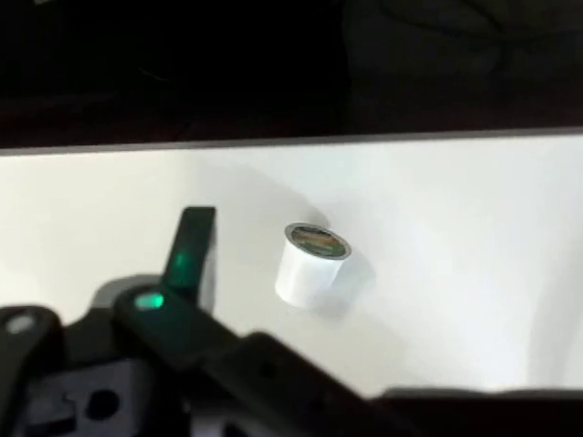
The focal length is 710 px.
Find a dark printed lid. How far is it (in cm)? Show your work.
Position in the image: (317, 241)
Endpoints: (286, 226), (347, 256)
Size in the image = sqrt((347 - 286)^2 + (256 - 226)^2) = 68 px
Actual size ≈ 4.8 cm
Depth = focal length * actual size / size in the image = 710 * 4.8 / 68 = 50.1 cm
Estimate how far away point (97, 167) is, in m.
0.512
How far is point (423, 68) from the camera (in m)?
1.331
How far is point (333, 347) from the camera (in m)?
0.533
